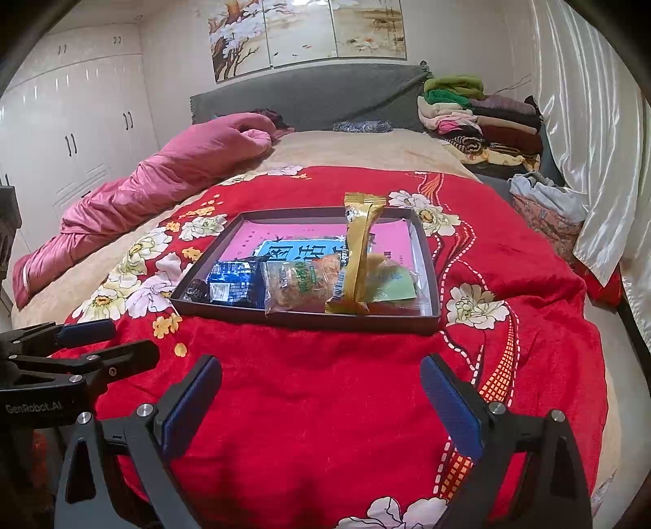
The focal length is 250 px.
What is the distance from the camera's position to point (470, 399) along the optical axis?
71 mm

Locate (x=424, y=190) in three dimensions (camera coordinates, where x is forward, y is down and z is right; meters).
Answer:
(0.524, -0.222, 0.241)

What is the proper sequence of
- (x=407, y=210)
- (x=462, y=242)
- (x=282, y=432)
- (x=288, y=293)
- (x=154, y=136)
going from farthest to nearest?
(x=154, y=136) > (x=407, y=210) > (x=462, y=242) > (x=288, y=293) > (x=282, y=432)

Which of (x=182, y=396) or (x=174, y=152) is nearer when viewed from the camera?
(x=182, y=396)

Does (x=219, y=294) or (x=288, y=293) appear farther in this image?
(x=219, y=294)

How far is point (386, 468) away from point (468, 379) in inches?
4.00

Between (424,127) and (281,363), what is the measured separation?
2054 mm

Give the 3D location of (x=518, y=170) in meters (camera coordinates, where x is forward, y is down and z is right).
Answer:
(1.124, -0.745, 1.276)

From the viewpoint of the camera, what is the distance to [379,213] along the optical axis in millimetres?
218

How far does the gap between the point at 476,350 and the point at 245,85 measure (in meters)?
2.498

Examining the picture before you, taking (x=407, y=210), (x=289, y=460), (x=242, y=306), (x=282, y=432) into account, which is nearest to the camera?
(x=289, y=460)

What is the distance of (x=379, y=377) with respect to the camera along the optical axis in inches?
7.89

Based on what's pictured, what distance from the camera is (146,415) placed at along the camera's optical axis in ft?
0.197

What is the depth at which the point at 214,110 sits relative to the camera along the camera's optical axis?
175.0 cm

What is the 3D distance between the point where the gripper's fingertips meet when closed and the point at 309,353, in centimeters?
10.2

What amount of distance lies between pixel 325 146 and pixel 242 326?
1.068 metres

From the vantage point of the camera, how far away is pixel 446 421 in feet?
0.256

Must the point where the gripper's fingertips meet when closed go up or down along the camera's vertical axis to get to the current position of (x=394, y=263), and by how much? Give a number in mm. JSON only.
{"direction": "up", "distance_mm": 59}

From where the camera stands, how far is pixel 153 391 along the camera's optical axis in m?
0.199

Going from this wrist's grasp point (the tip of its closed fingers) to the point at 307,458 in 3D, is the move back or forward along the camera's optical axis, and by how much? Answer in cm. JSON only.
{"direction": "forward", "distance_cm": 2.8}

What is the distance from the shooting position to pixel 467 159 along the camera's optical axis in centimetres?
122.2

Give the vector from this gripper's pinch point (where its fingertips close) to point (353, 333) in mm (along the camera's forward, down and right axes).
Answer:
(98, 8, 28)

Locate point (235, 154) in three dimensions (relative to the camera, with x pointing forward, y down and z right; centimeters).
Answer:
(81.3, -49.2, -33.1)

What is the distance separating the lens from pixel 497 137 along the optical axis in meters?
1.138

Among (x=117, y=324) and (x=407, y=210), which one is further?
(x=407, y=210)

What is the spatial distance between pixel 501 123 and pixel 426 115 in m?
0.580

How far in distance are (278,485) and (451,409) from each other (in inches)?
5.74
